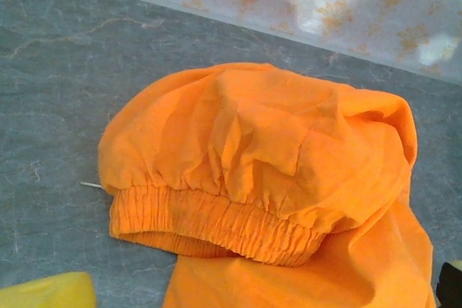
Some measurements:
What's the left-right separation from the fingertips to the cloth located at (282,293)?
Right 1.4 cm

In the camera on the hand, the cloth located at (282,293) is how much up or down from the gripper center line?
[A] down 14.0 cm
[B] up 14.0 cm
A

